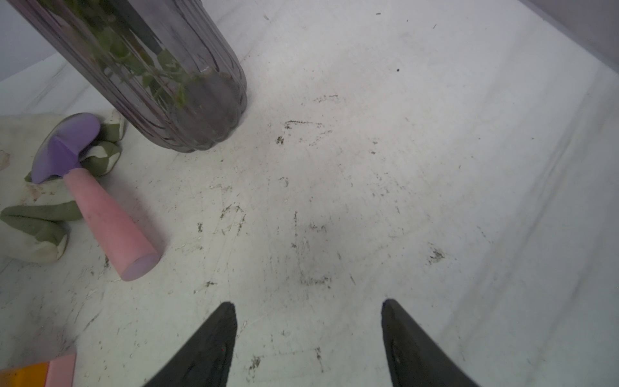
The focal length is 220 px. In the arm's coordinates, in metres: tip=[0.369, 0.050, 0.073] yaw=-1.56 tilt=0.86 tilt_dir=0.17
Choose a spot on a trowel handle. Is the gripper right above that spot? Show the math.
Trowel handle: pixel (132, 254)
Going straight down, the gripper lands at: (320, 299)
Offset right in the picture ≈ -0.130 m
Offset up in the picture ≈ 0.029 m
Picture right, in the arm's axes = (cos(yaw), sin(yaw)) = (cos(-1.56), sin(-1.56)) = (0.011, -1.000)
Picture up, in the arm's axes = (-sin(yaw), cos(yaw)) = (1.000, 0.011)
Move = offset right × picture right + offset up × picture up = -0.130 × (0.011, -1.000) + 0.029 × (1.000, 0.011) = (0.028, 0.130) m
Goal = tip + move = (0.369, 0.050) + (0.028, 0.130) = (0.397, 0.180) m
Length of the move = √(0.028² + 0.130²) = 0.133 m
Lined up (within 0.02 m)? 0.133 ≥ 0.02, so no
